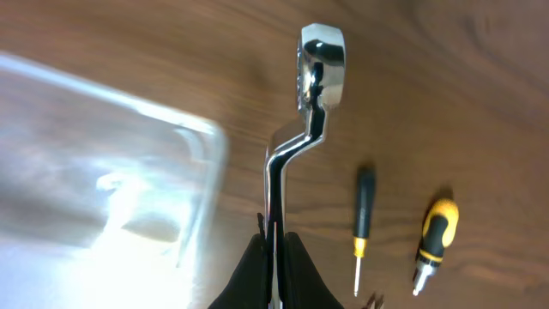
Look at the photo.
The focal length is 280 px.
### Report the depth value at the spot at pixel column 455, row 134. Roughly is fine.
Around 13 inches.

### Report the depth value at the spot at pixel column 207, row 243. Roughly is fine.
Around 12 inches.

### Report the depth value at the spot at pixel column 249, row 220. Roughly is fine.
Around 12 inches.

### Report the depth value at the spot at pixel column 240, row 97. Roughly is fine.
Around 11 inches.

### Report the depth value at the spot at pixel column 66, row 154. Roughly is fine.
Around 11 inches.

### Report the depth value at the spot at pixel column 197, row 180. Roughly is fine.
Around 11 inches.

